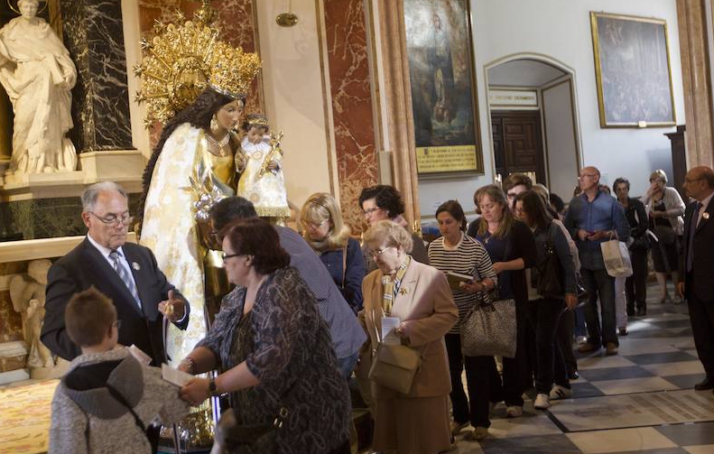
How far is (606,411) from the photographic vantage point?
5.75 meters

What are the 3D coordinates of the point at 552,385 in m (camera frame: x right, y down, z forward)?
(1.45, 1.17, 6.26)

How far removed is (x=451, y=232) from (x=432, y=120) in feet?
26.7

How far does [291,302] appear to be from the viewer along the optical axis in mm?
2710

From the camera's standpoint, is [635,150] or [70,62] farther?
[635,150]

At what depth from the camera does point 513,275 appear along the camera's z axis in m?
5.64

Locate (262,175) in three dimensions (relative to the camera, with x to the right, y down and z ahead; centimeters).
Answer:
(-53, -29, 482)

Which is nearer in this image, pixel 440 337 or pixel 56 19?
pixel 440 337

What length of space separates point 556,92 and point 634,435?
1121 cm

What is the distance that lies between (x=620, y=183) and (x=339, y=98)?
164 inches

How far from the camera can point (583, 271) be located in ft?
26.8

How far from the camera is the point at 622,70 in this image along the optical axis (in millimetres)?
15749

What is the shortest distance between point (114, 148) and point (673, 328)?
5.87 m

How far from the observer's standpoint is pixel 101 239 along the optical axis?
3.43 metres

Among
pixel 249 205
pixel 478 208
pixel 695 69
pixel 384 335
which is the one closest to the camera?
pixel 249 205

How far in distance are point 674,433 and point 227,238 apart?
3.44 m

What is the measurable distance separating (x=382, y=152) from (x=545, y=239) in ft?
8.49

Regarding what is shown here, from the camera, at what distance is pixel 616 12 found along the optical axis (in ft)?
51.7

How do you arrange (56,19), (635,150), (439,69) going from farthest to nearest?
1. (635,150)
2. (439,69)
3. (56,19)

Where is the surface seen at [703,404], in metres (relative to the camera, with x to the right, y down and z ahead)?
(2.32, 1.19, 5.67)

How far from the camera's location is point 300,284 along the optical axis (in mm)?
2777

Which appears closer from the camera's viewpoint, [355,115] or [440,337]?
[440,337]

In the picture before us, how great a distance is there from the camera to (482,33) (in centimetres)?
1388
